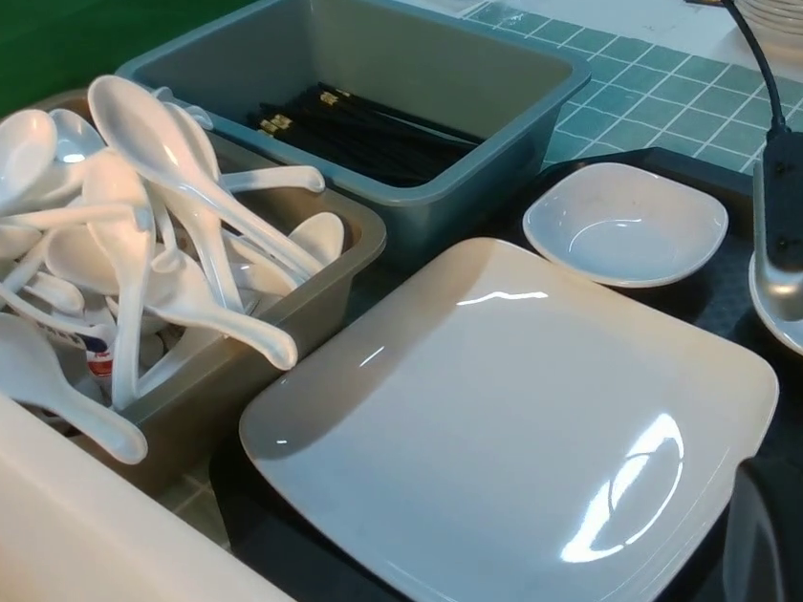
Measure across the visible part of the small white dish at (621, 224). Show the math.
Physical size ≈ 12.9 cm
Edges: (541, 195), (708, 259)
Apparent size = √((708 − 541)² + (259 − 195)²) = 179 px
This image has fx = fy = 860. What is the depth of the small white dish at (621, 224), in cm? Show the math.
Distance from the camera = focal length × physical size ÷ apparent size = 860 × 12.9 ÷ 179 = 62.0 cm
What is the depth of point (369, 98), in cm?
78.3
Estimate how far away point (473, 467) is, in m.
0.473
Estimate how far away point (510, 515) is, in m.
0.449
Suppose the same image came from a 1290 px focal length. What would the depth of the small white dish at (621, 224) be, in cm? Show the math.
Distance from the camera = focal length × physical size ÷ apparent size = 1290 × 12.9 ÷ 179 = 93.0 cm
